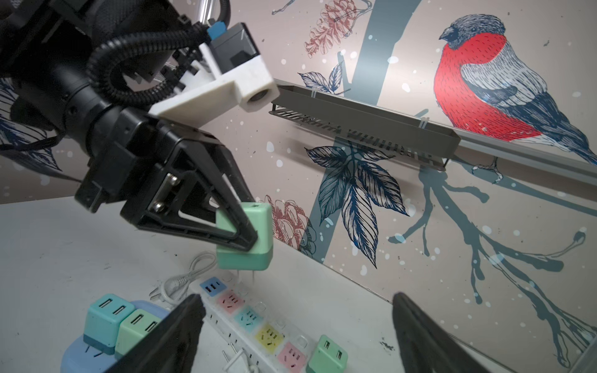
Question: camera-to-pixel (118, 187) minus camera-to-pixel (180, 346)?
Answer: 2 inches.

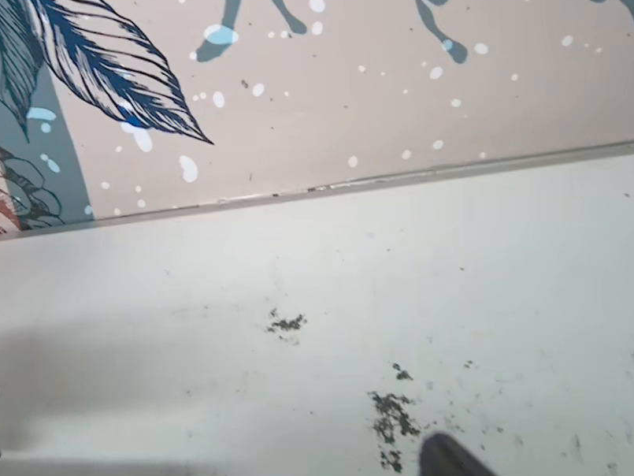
Question: camera-to-pixel (242, 111) minus camera-to-pixel (335, 355)?
Answer: 5 inches.

